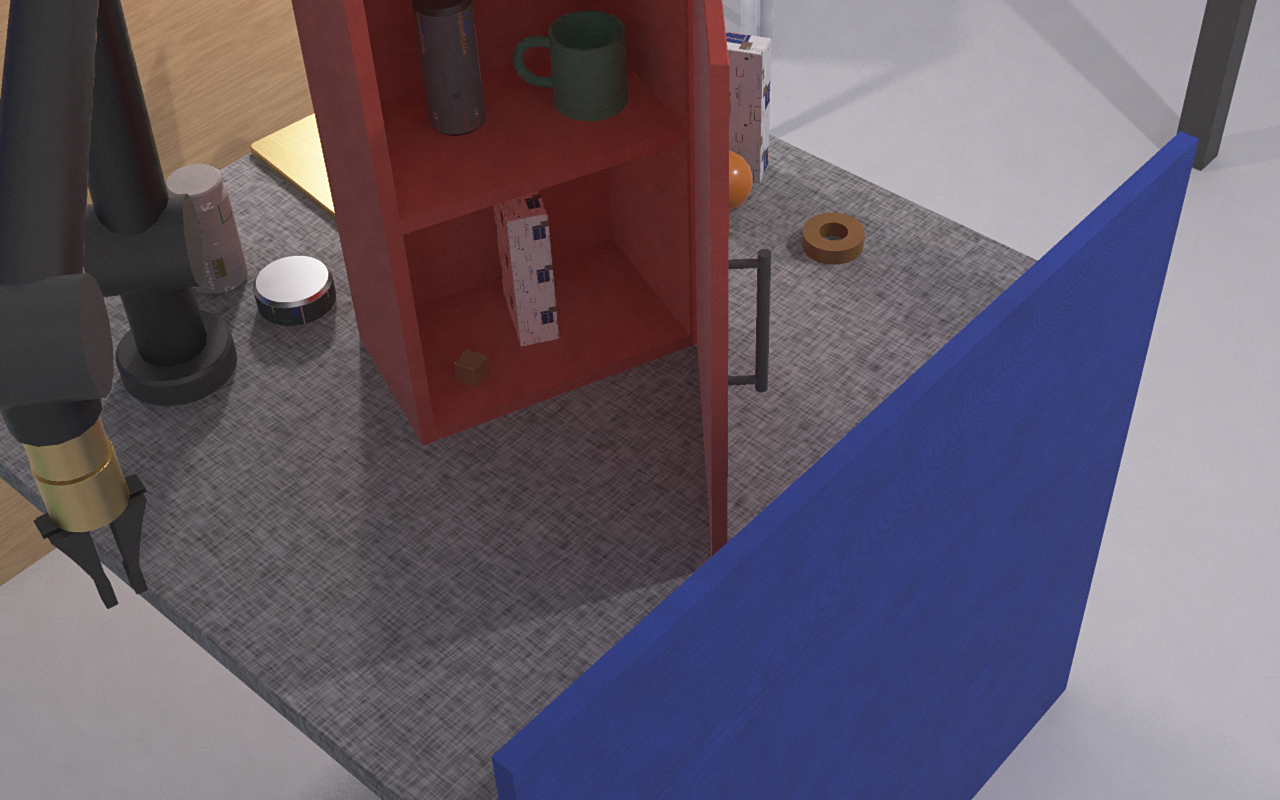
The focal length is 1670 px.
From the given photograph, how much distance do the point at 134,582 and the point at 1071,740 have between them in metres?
1.294

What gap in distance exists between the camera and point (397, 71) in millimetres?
1586

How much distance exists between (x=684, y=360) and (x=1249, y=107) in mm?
1890

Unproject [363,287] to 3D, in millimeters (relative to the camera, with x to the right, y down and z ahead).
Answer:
(-273, -111, 1651)

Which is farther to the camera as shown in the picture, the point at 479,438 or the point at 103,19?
the point at 479,438

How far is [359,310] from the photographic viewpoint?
171.6cm

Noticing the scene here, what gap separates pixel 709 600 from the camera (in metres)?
1.238

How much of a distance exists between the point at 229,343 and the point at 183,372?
0.059m

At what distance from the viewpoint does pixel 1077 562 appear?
77.99 inches

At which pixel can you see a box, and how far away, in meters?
(527, 267), 1.659 meters

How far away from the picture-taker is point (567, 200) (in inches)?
70.28

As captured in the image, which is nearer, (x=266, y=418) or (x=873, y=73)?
(x=266, y=418)

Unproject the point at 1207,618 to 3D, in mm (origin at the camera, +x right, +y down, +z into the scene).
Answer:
(784, 302, 2307)

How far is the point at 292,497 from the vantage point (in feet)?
5.276

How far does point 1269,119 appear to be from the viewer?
3140 millimetres

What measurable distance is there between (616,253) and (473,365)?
0.247m

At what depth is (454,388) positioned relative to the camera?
168.7 cm

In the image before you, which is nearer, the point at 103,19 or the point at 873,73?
the point at 103,19
